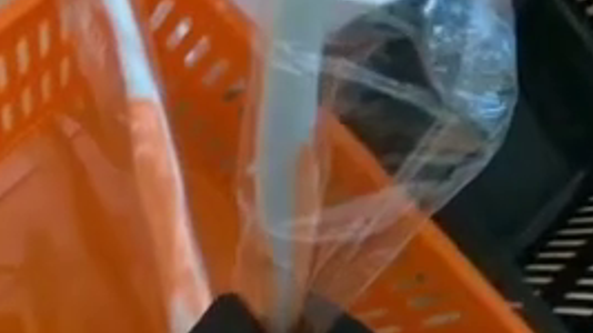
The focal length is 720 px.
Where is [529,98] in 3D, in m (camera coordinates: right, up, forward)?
(0.086, 0.025, 0.285)

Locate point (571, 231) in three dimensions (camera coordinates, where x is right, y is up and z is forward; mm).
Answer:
(93, -23, 259)

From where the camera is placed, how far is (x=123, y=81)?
0.532 ft

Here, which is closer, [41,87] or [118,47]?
[118,47]

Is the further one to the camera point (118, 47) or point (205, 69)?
point (205, 69)

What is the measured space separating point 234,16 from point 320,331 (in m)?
0.101

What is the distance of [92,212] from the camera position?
201 mm

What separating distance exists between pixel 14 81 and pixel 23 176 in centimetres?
3.9

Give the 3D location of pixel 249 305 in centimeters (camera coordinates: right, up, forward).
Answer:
(-0.7, -2.0, 10.1)

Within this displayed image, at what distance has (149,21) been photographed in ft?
0.608

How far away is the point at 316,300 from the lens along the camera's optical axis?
0.103 metres

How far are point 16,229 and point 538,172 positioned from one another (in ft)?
0.616

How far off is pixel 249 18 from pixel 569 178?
16.2cm

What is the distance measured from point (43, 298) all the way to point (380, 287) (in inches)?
3.73

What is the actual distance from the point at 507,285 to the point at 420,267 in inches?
0.95

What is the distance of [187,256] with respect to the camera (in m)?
0.172

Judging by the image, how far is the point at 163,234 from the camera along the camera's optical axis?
6.70 inches

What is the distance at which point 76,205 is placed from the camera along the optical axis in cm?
20.0

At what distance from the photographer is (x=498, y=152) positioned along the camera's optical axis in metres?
0.272

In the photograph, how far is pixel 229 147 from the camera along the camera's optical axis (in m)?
0.211
